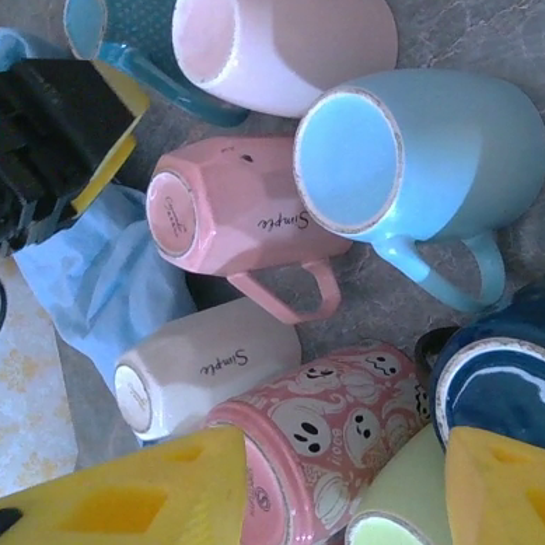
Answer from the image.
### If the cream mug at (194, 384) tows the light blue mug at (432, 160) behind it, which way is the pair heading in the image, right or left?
Left.

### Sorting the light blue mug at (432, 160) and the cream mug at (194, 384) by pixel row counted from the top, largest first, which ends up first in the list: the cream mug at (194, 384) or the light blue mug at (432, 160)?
The cream mug.

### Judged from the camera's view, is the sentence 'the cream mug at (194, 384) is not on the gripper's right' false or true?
True.

